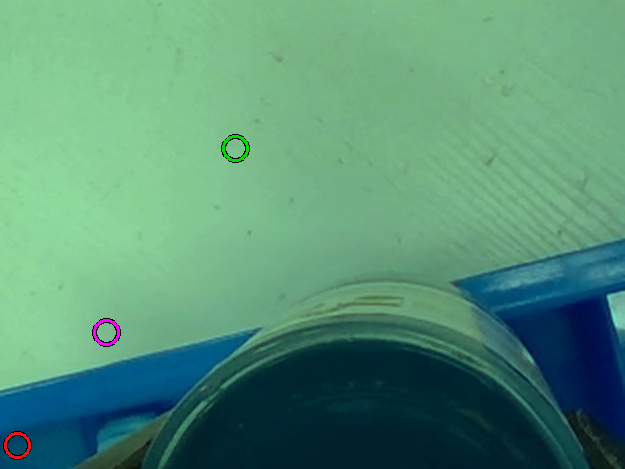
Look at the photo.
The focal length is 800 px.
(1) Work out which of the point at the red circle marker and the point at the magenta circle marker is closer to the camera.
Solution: point at the red circle marker
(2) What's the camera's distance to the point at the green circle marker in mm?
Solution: 272
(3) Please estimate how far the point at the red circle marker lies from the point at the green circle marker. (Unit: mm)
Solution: 114
